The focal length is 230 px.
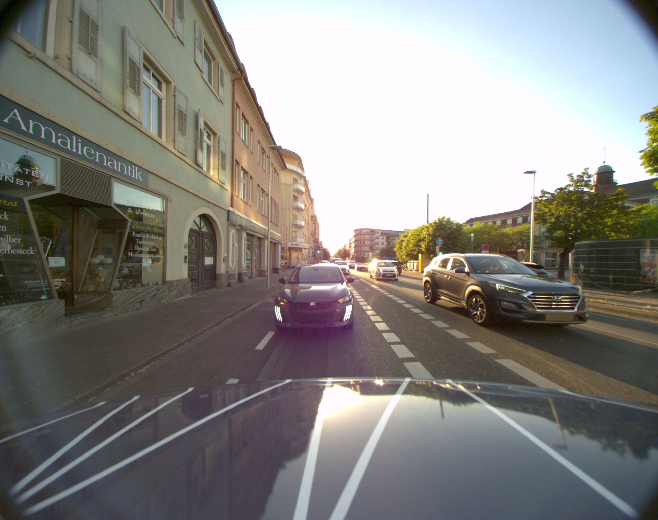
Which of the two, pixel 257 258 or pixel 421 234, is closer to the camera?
pixel 257 258

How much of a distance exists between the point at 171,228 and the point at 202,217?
2346mm

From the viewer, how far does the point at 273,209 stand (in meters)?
20.4

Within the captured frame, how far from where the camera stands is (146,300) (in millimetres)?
6445

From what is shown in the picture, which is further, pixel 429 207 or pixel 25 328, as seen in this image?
pixel 429 207

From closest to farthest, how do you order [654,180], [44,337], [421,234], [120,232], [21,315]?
[21,315] < [44,337] < [120,232] < [654,180] < [421,234]

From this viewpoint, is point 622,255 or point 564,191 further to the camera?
point 564,191

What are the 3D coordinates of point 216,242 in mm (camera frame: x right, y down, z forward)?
(-5344, -949, 10850)

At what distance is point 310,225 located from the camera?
56.6 metres

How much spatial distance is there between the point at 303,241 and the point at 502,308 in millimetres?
38632

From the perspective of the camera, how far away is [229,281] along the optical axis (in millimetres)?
11558

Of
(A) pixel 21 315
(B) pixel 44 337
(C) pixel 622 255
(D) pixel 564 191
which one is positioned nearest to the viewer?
(A) pixel 21 315

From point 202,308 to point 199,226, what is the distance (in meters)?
4.08

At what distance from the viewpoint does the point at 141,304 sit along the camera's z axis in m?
6.23

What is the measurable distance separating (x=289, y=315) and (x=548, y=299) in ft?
15.8

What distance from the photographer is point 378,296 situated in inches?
400

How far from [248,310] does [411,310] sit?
203 inches

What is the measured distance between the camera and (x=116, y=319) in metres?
5.48

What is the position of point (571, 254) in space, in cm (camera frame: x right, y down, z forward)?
(1746, -59, 1677)

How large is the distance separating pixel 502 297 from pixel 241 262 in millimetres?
12157

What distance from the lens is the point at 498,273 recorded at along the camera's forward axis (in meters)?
6.38

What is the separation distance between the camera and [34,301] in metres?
4.42

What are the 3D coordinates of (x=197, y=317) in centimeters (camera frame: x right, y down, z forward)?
(-355, 145, 616)
